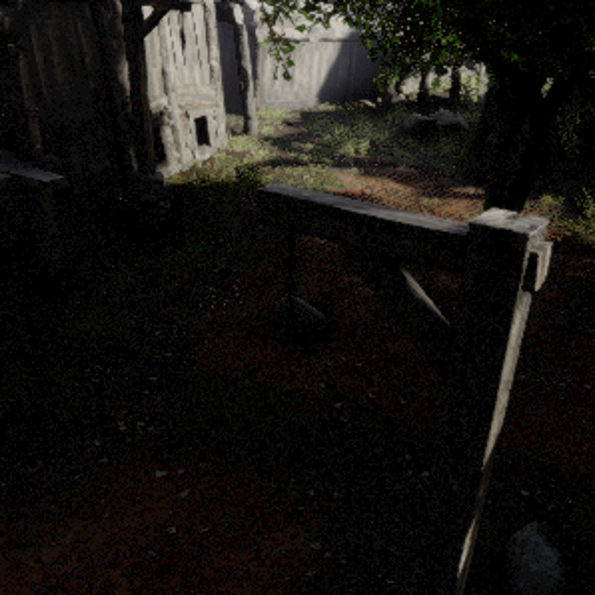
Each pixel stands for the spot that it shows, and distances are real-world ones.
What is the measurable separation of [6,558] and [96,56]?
12248 mm

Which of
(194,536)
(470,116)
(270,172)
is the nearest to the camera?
(194,536)

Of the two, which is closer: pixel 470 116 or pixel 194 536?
pixel 194 536

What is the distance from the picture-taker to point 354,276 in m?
13.8

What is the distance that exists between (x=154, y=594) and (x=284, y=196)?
201 inches

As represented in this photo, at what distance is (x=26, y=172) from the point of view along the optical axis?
36.8ft

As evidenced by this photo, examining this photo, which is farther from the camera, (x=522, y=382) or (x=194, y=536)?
(x=522, y=382)

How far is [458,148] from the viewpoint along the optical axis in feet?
73.2

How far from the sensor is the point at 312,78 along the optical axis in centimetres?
2711

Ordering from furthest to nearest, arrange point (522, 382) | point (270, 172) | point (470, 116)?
point (470, 116) > point (270, 172) > point (522, 382)

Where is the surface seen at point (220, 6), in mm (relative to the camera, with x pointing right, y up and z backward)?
(-2203, 8879, -21622)

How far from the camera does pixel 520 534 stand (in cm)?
700

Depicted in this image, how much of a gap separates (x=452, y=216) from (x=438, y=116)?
32.1ft

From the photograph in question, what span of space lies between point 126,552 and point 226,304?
5.94m

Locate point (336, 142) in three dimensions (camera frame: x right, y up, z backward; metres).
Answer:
(1.45, 5.04, -22.15)

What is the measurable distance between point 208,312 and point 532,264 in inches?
385

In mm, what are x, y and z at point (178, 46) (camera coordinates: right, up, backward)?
(-3051, 6635, -18780)

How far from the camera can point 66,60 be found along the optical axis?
15331 millimetres

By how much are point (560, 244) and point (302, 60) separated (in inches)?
588

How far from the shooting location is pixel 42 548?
24.0ft

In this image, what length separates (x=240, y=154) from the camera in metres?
21.3

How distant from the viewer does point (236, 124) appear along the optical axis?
24.5 metres
